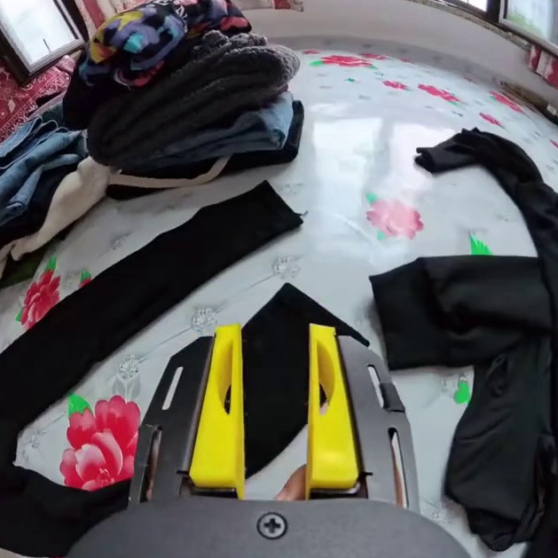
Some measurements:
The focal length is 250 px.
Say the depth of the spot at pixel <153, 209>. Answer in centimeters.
I'd say 42.1 centimeters.
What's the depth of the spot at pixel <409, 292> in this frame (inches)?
The spot at pixel <409, 292> sits about 10.3 inches away.
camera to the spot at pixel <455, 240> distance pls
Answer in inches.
It's about 12.9 inches away.
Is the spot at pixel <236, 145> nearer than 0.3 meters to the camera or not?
no
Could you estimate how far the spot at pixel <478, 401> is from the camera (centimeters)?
20.7 centimeters or so.
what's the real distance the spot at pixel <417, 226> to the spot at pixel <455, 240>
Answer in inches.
About 2.5 inches apart.
